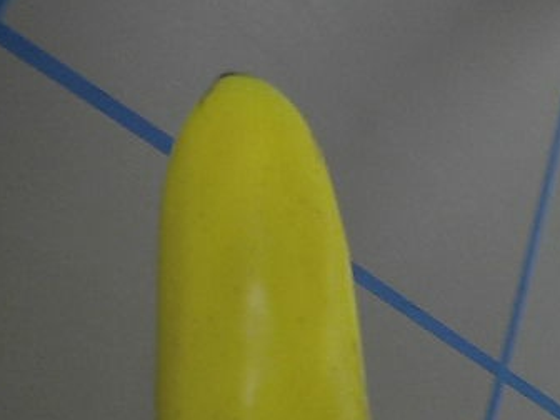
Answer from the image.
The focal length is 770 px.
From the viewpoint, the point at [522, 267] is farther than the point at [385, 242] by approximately 86 mm.
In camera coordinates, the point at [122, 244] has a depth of 377 mm.
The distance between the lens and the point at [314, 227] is 143 mm.
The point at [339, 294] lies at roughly 141 mm from the camera.
